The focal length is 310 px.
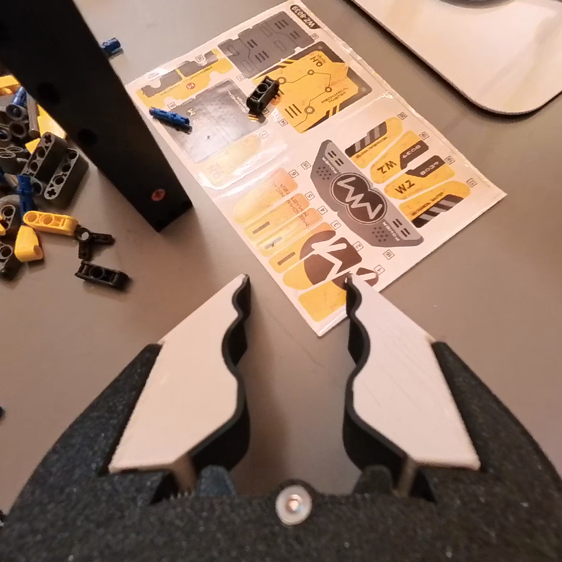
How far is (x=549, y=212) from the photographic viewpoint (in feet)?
0.524

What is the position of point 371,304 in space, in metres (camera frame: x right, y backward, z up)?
(0.034, -0.110, -0.009)

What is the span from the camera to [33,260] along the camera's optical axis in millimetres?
170

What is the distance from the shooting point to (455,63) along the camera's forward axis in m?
0.195

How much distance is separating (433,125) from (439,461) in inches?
7.42

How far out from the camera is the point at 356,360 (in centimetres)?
11.0

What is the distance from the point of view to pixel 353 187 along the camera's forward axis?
174mm

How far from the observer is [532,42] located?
19.7 cm

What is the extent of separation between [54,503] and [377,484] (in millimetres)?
59

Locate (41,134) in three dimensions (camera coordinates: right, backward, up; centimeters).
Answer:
(-12.5, -18.3, 7.5)

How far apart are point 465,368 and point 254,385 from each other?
90 mm

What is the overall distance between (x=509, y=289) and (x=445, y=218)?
0.158 feet

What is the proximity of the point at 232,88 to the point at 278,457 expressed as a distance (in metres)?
0.208

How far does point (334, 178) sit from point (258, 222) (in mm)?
49

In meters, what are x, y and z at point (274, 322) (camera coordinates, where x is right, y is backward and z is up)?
(-0.002, -0.150, -0.021)

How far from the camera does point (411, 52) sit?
0.674 ft

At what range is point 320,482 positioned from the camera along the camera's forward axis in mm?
123

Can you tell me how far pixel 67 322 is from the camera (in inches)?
6.17
